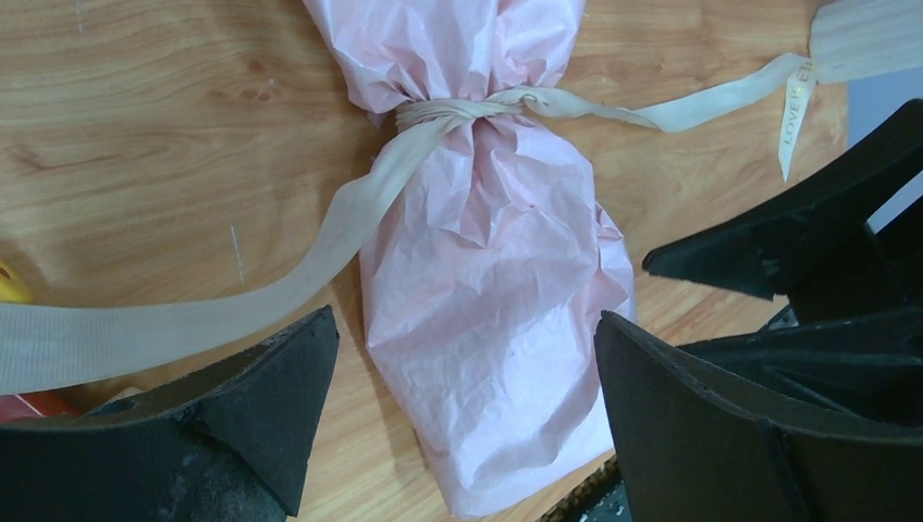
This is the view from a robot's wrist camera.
Is the pink paper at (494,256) beyond where the jaws end up after a 30 mm advance along their pointing direction?
yes
Do we move right or left to line up with the pink paper? Use a full sentence.
In this image, the pink paper sits on the gripper's right.
Is the cream ribbon at (69,347) located at the right of the gripper, in this picture?
no
